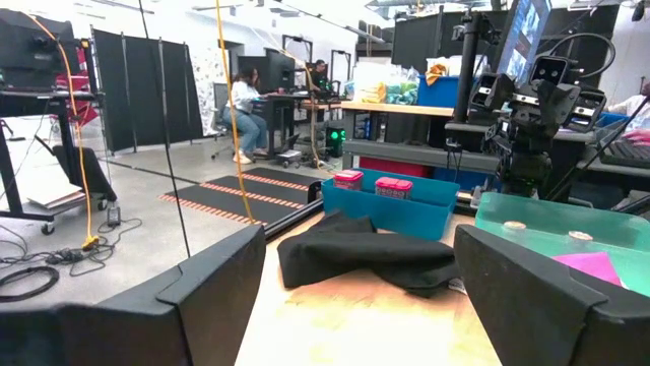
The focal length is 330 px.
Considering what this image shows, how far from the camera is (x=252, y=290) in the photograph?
94 mm

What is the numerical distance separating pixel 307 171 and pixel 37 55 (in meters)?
2.850

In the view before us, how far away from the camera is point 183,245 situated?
2.320 meters

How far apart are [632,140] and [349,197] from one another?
4.428 feet

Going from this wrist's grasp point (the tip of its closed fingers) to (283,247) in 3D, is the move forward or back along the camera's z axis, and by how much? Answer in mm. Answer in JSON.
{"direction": "forward", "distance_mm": 358}

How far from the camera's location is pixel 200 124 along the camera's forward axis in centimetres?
565.7

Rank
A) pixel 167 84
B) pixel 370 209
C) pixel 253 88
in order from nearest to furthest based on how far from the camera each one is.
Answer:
pixel 370 209, pixel 253 88, pixel 167 84

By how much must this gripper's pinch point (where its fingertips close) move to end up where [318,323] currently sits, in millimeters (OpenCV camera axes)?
(-21, 136, 260)

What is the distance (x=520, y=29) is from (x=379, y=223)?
3.407 ft

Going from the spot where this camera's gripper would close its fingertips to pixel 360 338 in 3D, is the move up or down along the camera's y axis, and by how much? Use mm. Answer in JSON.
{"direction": "down", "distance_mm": 143}

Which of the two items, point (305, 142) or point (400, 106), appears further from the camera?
point (305, 142)

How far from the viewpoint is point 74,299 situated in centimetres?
170.8

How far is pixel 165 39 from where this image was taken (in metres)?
5.209

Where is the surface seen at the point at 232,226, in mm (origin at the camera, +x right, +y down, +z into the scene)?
(-772, 322, 2658)

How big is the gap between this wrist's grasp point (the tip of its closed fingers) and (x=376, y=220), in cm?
52.6

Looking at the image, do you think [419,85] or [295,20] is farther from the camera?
[295,20]

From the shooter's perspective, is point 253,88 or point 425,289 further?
point 253,88

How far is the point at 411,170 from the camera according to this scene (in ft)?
7.982

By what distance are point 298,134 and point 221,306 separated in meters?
5.015

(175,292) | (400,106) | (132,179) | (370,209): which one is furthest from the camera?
(132,179)

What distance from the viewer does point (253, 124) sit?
4585 millimetres

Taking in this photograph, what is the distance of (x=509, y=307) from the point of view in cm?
7.9

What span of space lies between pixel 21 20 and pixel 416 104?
2.667 metres

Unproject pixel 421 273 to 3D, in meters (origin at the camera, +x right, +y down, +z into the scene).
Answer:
(0.124, 0.115, 0.432)

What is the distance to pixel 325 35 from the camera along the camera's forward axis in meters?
5.758

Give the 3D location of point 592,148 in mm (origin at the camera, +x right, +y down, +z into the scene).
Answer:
(836, -118, 1027)

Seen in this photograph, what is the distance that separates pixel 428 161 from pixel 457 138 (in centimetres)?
105.7
